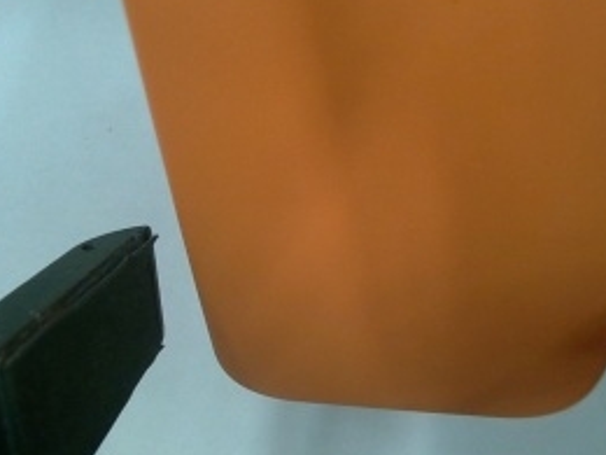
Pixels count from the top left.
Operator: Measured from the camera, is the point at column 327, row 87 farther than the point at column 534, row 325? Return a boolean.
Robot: false
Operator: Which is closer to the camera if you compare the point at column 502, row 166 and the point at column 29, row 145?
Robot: the point at column 502, row 166
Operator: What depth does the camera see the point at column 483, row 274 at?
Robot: 7.6 centimetres
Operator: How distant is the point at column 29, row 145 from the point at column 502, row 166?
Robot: 18.7 centimetres
